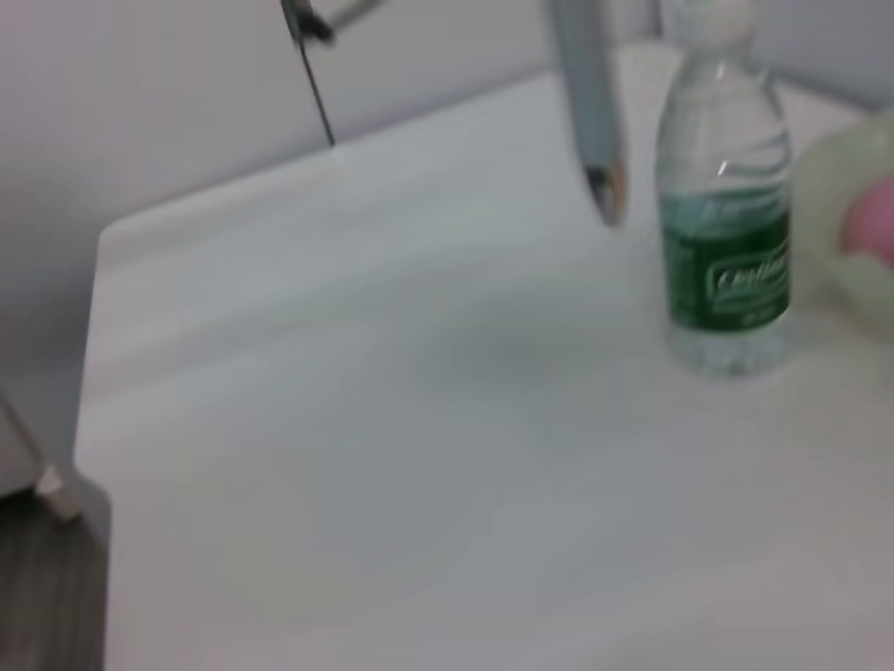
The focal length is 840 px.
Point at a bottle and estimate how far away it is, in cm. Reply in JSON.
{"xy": [725, 238], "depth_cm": 38.0}
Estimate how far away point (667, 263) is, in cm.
41.5
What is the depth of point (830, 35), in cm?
66.0
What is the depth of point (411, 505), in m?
0.401
